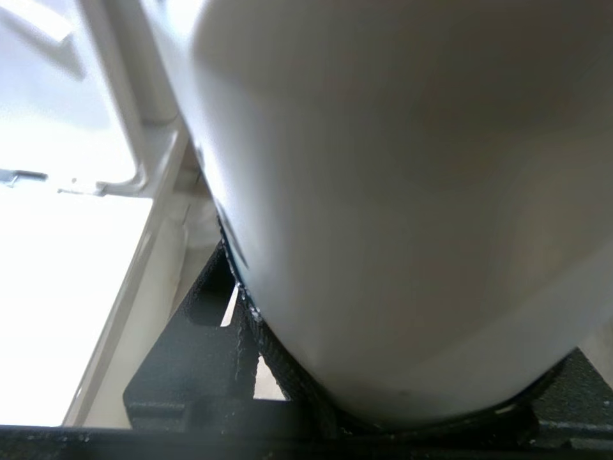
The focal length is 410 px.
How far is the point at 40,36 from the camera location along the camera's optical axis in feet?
0.945

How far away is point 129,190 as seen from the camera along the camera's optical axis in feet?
1.376

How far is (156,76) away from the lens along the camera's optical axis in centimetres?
36.8

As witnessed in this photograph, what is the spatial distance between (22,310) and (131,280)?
0.605 ft

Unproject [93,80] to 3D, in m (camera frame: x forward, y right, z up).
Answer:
(0.313, -0.160, 0.113)

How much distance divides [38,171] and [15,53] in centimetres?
12.7

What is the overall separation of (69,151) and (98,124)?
0.159 feet

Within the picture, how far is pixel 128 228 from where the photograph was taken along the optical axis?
1.348ft

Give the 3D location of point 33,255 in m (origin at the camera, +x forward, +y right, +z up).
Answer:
(0.389, -0.255, -0.024)

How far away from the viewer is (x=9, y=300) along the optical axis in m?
0.475

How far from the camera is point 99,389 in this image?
0.403m

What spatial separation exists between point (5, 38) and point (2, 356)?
409 millimetres

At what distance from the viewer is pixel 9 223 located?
39.9cm

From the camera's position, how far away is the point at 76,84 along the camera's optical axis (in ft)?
1.038
